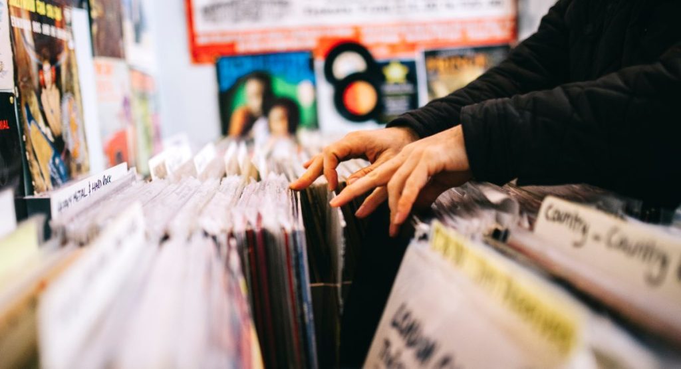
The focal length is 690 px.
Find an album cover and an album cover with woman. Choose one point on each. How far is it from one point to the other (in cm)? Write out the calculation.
Album cover: pixel (115, 110), depth ≈ 191.9 cm
Album cover with woman: pixel (266, 94), depth ≈ 268.0 cm
Difference in the image plane ≈ 36.7 cm
Depth difference = 268.0 - 191.9 = 76.1 cm
Straight-line distance = √(difference in the image plane² + depth difference²) = √(36.7² + 76.1²) = 84.5 cm
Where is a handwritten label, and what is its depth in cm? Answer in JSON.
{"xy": [512, 290], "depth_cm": 76.1}
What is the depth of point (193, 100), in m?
2.71
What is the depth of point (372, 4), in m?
2.66
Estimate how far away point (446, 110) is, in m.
1.34
